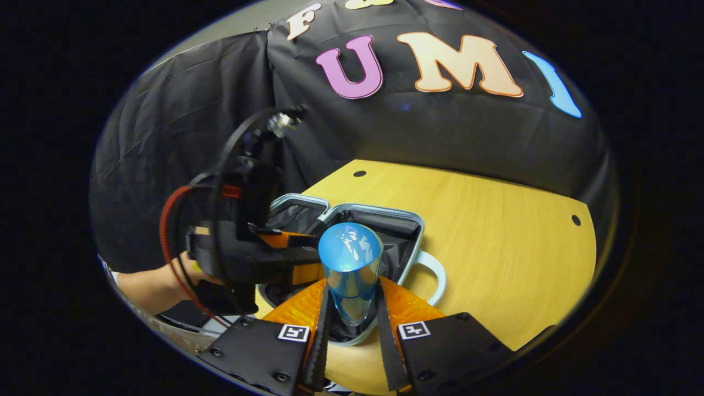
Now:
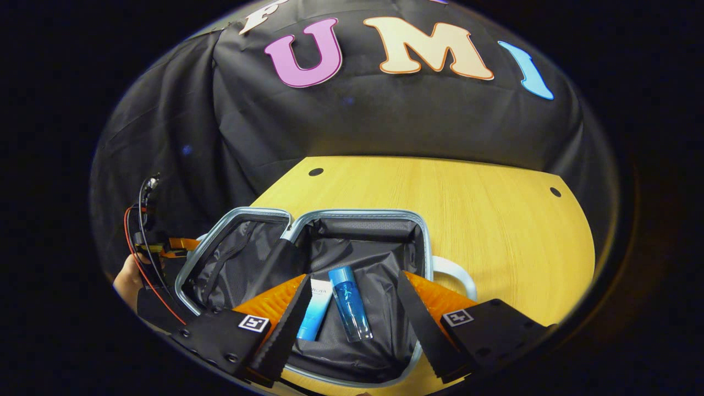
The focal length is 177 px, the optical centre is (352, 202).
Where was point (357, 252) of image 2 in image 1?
hidden
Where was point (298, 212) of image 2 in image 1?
[335, 202]
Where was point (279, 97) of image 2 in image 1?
[332, 105]
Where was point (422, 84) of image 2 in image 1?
[454, 102]
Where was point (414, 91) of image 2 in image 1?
[446, 108]
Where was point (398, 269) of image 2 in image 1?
[397, 259]
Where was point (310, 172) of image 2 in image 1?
[355, 173]
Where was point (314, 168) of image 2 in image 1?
[359, 170]
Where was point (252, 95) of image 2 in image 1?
[309, 101]
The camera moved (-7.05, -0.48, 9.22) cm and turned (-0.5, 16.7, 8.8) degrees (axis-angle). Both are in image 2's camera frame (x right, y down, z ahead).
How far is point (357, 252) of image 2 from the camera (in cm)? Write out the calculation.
Match in image 1: hidden, so can't triangulate
Depth ≈ 31.9 cm
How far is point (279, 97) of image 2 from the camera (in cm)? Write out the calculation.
Match in image 1: (332, 105)
Lens distortion: too large to triangulate
Depth ≈ 53.3 cm
